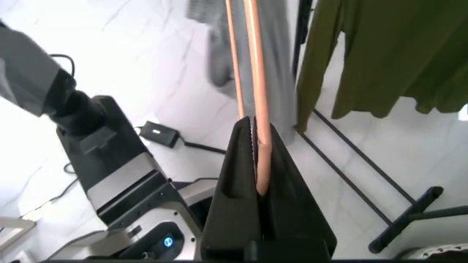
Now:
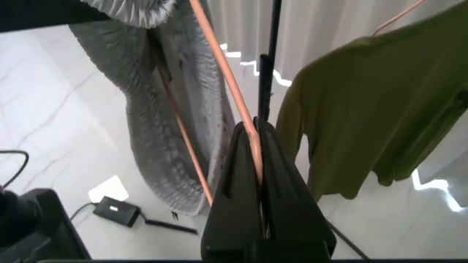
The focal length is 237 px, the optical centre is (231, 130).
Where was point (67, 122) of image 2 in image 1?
[106, 55]
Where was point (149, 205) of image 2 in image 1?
[188, 129]
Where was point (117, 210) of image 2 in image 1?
[159, 132]
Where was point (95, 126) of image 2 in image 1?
[132, 58]
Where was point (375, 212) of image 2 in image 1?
[408, 142]
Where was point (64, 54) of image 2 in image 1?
out of view
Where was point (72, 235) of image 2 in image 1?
[133, 131]
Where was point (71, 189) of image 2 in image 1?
hidden
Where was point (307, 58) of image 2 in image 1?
out of view
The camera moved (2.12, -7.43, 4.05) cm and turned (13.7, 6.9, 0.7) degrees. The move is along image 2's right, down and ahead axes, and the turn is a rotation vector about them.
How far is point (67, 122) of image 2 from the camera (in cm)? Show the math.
Match in image 1: (106, 55)
Lens distortion: small
Corrected for the turn = (106, 55) rotated by (-13.7, -6.9, -0.7) degrees = (73, 113)
Parallax in y = 113 - 122 = -9 px, too small to triangulate
Depth by eye: about 155.0 cm
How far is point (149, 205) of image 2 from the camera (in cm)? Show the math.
Match in image 1: (188, 129)
Lens distortion: small
Corrected for the turn = (188, 129) rotated by (-13.7, -6.9, -0.7) degrees = (156, 188)
Parallax in y = 188 - 205 = -17 px
Pixels from centre = 188 - 130 = 58 px
Depth = (focal length * move down - pixels from centre * move ahead) / parallax = (237 * (-7.43) - 58 * 4.05) / (-17) = (-1760.91 - 234.9) / (-17) = -1995.81 / (-17) = 117.4 cm
